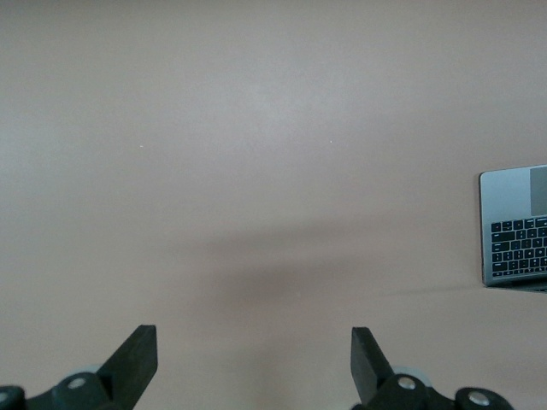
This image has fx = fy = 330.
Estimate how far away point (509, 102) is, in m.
0.55
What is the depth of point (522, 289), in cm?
59.7
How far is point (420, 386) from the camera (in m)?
0.10
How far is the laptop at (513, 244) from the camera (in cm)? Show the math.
Real span ~ 21.7 cm
Edge pixels: (513, 168), (513, 288)
Span in the image = 288 - 168 = 120 px
Distance = focal length * real span / span in the image = 330 * 21.7 / 120 = 59.7 cm
